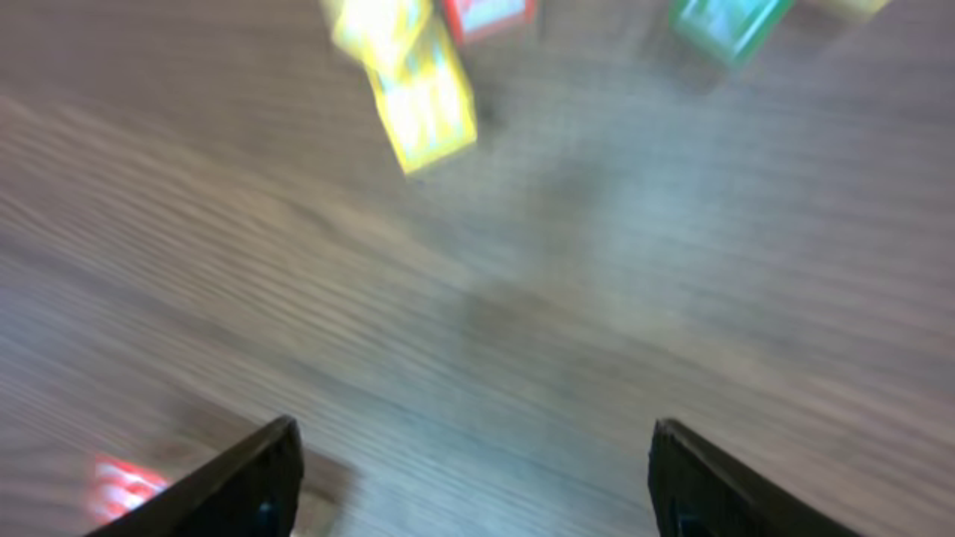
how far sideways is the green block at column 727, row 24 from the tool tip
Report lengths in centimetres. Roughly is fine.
Centering the tool tip on the green block at column 727, row 24 calls for a sideways translation of 8 centimetres right.
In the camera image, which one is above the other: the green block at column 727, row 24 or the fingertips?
In the camera image, the green block at column 727, row 24 is above the fingertips.
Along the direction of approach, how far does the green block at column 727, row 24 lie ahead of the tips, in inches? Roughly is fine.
The gripper's remaining advance to be level with the green block at column 727, row 24 is 4 inches.
